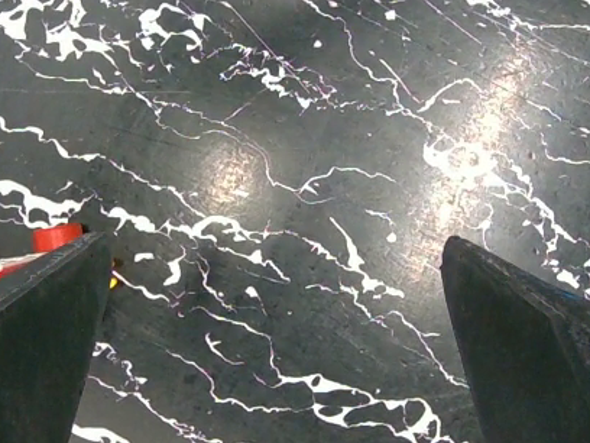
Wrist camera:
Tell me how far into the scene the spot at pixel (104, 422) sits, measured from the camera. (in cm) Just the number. 34.3
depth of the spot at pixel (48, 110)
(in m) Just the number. 0.336
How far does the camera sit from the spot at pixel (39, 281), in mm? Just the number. 108
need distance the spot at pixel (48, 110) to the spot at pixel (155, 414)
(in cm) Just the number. 19.4
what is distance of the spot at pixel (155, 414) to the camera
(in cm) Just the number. 34.4
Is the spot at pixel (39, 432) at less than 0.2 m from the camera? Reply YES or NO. YES
